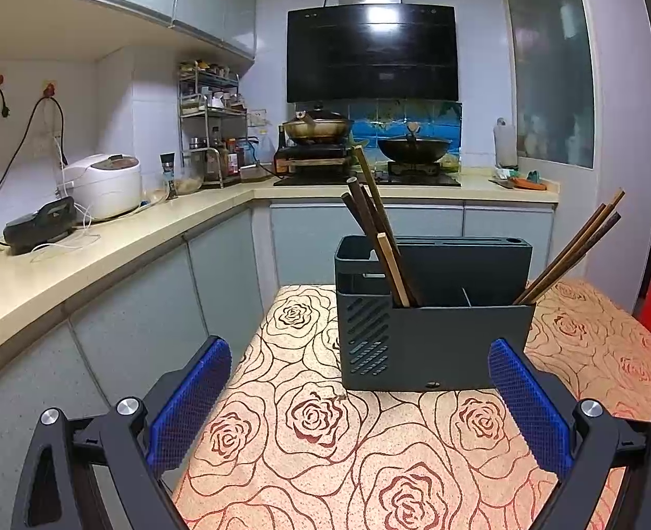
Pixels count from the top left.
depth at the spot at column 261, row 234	1280 millimeters
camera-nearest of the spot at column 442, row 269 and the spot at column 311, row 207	The spot at column 442, row 269
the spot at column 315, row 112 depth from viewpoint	1308 millimeters
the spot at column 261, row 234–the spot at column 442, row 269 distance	1035 millimeters
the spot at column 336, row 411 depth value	325 millimeters
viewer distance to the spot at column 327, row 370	395 millimeters
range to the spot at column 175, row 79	1162 millimeters
